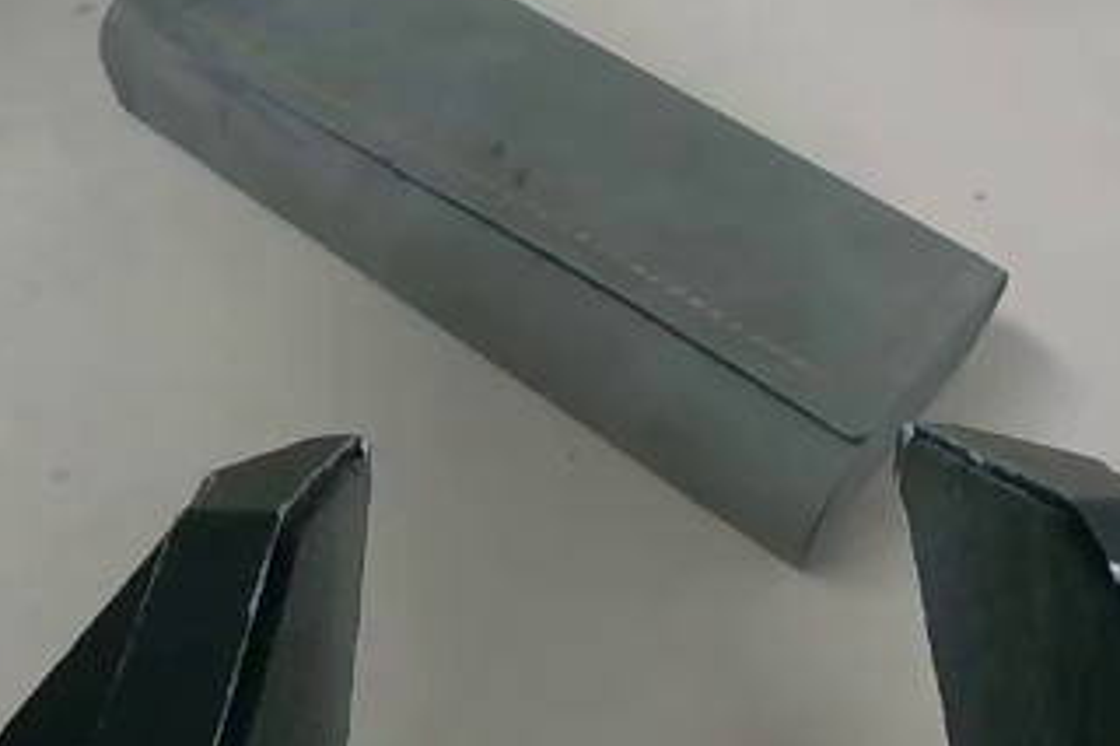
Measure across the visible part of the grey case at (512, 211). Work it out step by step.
Real size ≈ 5.2 cm
Opposite edges: (440, 320), (614, 58)
Size in the image = √((614 − 440)² + (320 − 58)²) = 315 px
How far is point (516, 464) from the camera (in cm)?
20.6
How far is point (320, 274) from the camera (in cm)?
22.6
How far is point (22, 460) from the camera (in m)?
0.203
